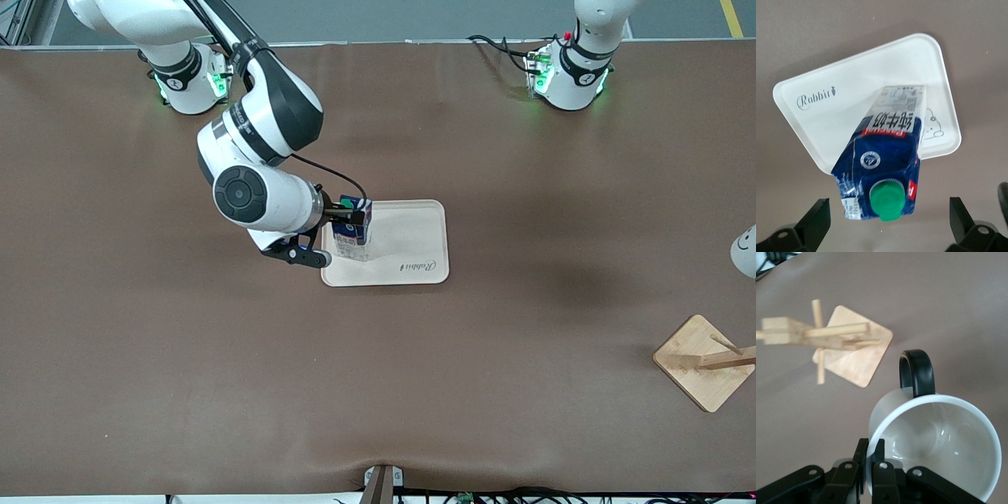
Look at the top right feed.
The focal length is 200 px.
fingertips to the tray at x=860, y=79 = 5.8 cm to the left / 11.8 cm up / 18.4 cm forward
planar gripper move to the milk at x=886, y=157 = 0.4 cm to the left / 2.9 cm up
fingers to the milk at x=886, y=157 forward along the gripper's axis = 2.3 cm
